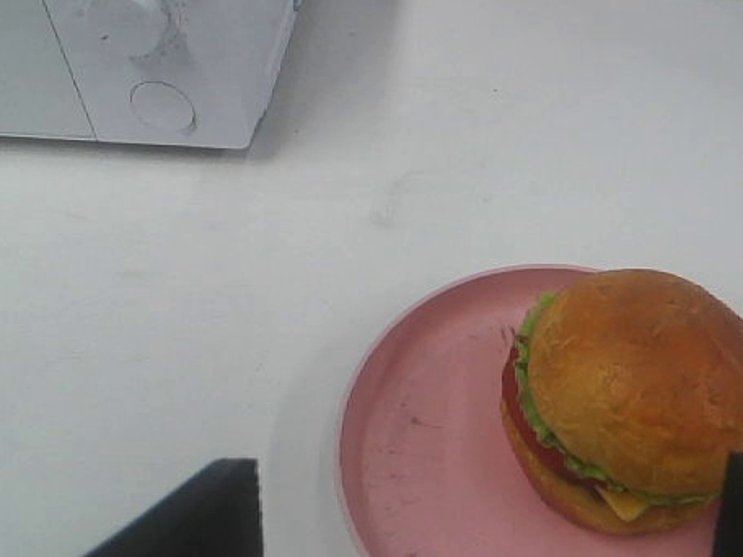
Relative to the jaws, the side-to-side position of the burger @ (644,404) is 6 cm to the right.
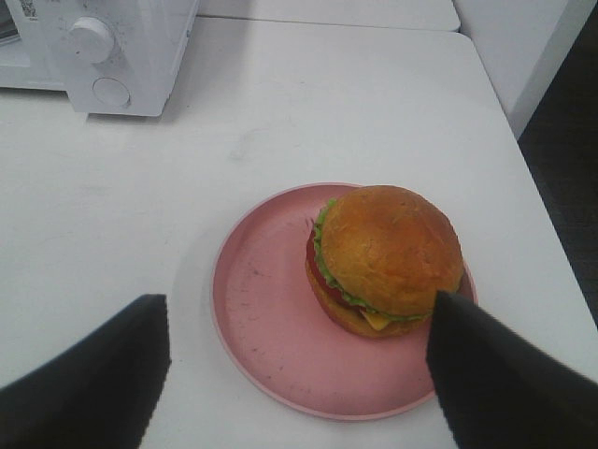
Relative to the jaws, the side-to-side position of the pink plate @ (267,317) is 2 cm to the left.
